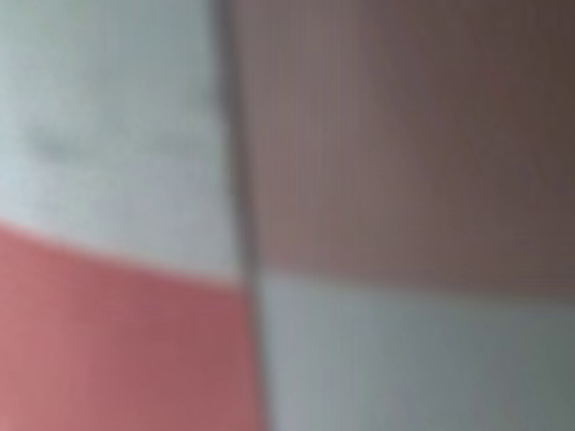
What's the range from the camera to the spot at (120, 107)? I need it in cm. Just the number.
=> 5.6
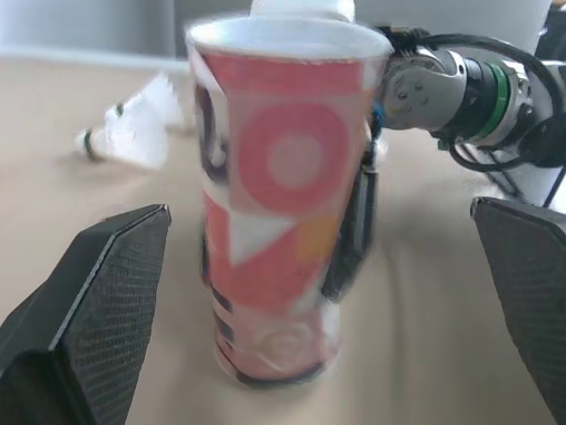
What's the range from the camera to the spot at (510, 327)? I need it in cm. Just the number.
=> 8.7
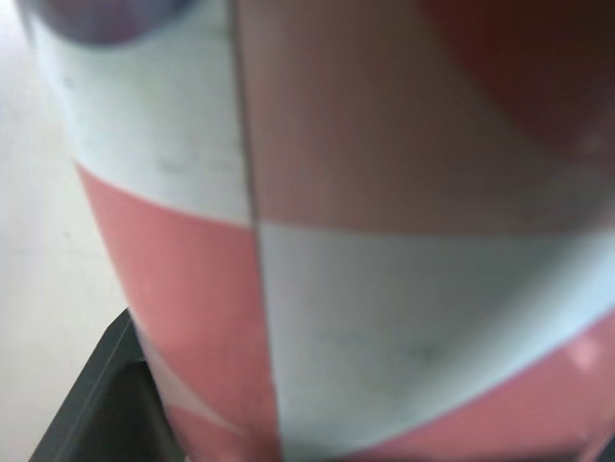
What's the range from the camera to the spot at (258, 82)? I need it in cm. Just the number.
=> 4.8
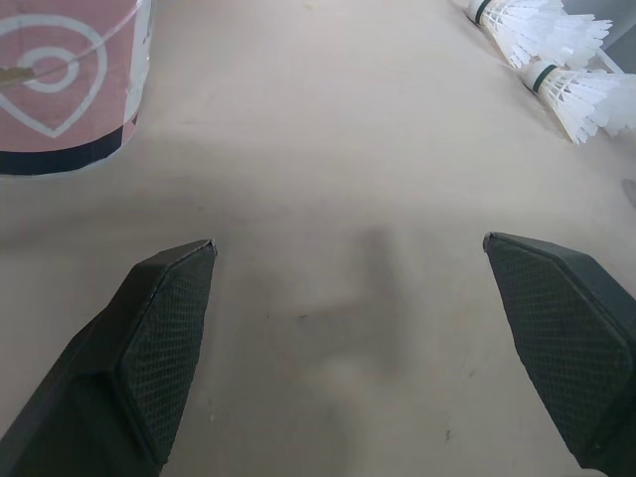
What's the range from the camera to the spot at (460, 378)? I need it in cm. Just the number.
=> 12.1
